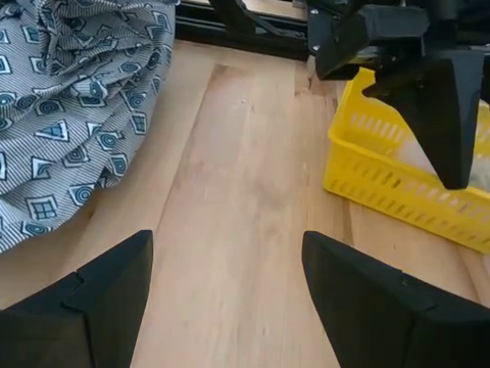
Along the approach direction, how far must the gripper still advance to reach the small yellow basket seen at (481, 220)?
Answer: 100 mm forward.
gripper to the grey-blue cloth seen at (2, 148): go left or go right?
Answer: Confirmed: left.
Is it a move to the right to line the TCP up with the small yellow basket seen at (481, 220)? (Y/N)
Answer: Y
How far does the TCP still need to travel forward to reach the level of the grey-blue cloth seen at (2, 148)?
Answer: It's 84 mm.
